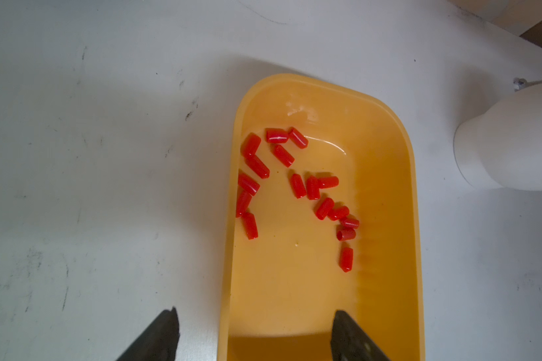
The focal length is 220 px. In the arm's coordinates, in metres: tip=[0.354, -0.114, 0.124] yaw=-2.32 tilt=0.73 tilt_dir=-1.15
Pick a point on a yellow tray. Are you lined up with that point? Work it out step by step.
Yellow tray: at (287, 286)
Going straight down, the gripper lands at: (214, 281)
Error right in the picture ≈ 0.069 m
Error up in the picture ≈ -0.008 m
Picture right, in the arm's axes = (cos(yaw), sin(yaw)) = (cos(-2.32), sin(-2.32)) = (-0.681, -0.732)
Picture up, in the arm's axes = (-sin(yaw), cos(yaw)) = (0.732, -0.681)
Move = error right * picture right + error up * picture up = 0.069 * (-0.681, -0.732) + (-0.008) * (0.732, -0.681) = (-0.053, -0.045) m
Goal = tip + move = (0.354, -0.114) + (-0.053, -0.045) = (0.301, -0.159) m
Distance to move = sqrt((-0.053)^2 + (-0.045)^2) = 0.070 m
Lined up (within 0.02 m)? 0.070 >= 0.02, so no
